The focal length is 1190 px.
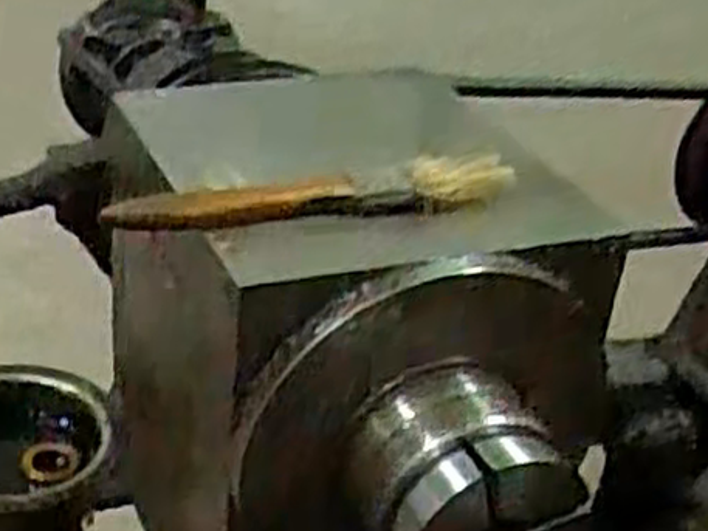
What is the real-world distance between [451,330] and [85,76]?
36.6 cm

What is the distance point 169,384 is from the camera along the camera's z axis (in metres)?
0.603

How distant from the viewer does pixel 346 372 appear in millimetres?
420

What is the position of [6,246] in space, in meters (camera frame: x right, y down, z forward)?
(-0.344, -0.019, 1.158)

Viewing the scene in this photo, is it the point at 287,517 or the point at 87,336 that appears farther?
the point at 87,336

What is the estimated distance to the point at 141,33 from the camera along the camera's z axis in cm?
68.6

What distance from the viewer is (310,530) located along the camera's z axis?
1.457 ft

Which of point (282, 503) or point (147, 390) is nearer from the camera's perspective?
point (282, 503)

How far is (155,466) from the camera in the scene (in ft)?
2.124

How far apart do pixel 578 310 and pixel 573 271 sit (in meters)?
0.021

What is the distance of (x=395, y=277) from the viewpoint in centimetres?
40.3

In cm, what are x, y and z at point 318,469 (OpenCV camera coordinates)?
(-1.3, 7.5, 43.3)

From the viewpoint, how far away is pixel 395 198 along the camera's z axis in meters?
0.441

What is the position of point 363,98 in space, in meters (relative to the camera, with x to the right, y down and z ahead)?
(0.004, -0.080, 0.580)

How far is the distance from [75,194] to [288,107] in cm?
12.5

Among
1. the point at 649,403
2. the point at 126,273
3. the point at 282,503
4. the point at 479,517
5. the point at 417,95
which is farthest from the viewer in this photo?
the point at 649,403

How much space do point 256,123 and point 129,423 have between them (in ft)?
0.597

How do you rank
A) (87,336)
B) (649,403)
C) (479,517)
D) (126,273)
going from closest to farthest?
(479,517)
(126,273)
(649,403)
(87,336)

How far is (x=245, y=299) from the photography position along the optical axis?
1.305ft

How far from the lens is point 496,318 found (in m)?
0.434

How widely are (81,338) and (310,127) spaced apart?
71.3 cm

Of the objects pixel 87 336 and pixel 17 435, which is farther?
pixel 87 336

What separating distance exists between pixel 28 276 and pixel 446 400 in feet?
2.769
